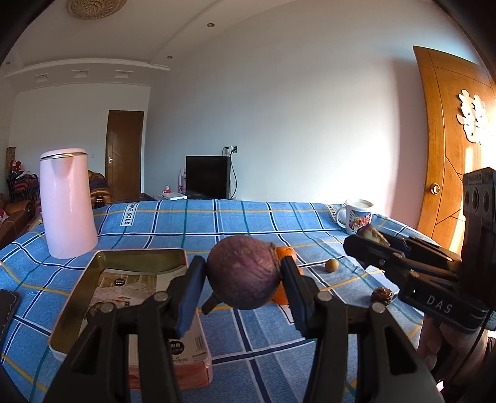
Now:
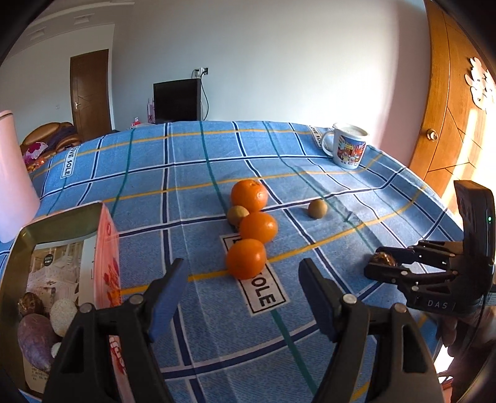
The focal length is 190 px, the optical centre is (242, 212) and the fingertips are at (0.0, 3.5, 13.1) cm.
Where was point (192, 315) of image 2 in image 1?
[251, 323]
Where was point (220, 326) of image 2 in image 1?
[270, 329]
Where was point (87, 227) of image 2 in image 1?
[162, 266]
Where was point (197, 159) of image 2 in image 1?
[240, 231]
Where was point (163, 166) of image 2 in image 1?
[215, 234]
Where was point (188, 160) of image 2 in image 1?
[233, 231]
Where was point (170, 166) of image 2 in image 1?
[220, 234]
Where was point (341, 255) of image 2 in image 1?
[349, 293]
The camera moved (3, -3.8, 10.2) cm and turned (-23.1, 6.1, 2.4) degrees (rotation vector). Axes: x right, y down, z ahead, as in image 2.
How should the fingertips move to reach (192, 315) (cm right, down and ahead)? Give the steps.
Match in image 1: (251, 323)
Lens distortion: significant, but it mostly cancels in the depth
Corrected for the turn = (251, 323) rotated by (23.1, -6.1, -2.4) degrees = (233, 236)
Disparity in y = 236 − 315 = -79 px
Pixels from centre = 236 − 212 = 24 px
Depth = (focal length × move down − pixels from centre × move ahead) ÷ disparity = (190 × (-3.8) − 24 × 10.2) ÷ (-79) = (-722 − 244.8) ÷ (-79) = -966.8 ÷ (-79) = 12.2 cm
Right of the camera ≈ -3.7 cm
Down from the camera ≈ 7.7 cm
Offset = (right, down, depth) − fingertips = (-3.7, 7.7, 12.2) − (0.0, 3.5, 13.1) = (-3.7, 4.2, -0.9) cm
Would closing now pinch that exact spot? no
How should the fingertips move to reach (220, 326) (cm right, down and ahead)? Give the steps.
Match in image 1: (270, 329)
Lens distortion: too large to triangulate
Estimated depth ≈ 12.5 cm
Right of the camera ≈ -1.7 cm
Down from the camera ≈ 8.7 cm
Offset = (right, down, depth) − fingertips = (-1.7, 8.7, 12.5) − (0.0, 3.5, 13.1) = (-1.7, 5.2, -0.6) cm
Would closing now pinch that exact spot? no
